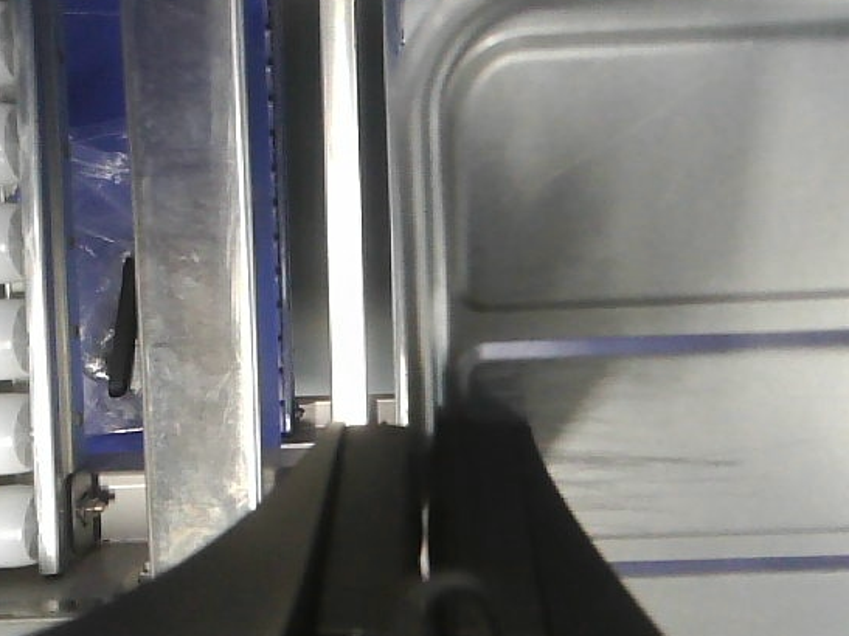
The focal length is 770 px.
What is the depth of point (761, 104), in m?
0.117
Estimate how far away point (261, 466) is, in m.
0.250
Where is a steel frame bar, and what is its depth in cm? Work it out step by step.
Position in the image: (190, 273)
Edges: (137, 276), (253, 270)
Size in the image = sqrt((253 - 137)^2 + (276 - 270)^2) = 116 px
Physical size ≈ 3.6 cm
Distance = focal length * physical size / size in the image = 770 * 3.6 / 116 = 23.9 cm
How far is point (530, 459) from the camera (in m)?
0.101
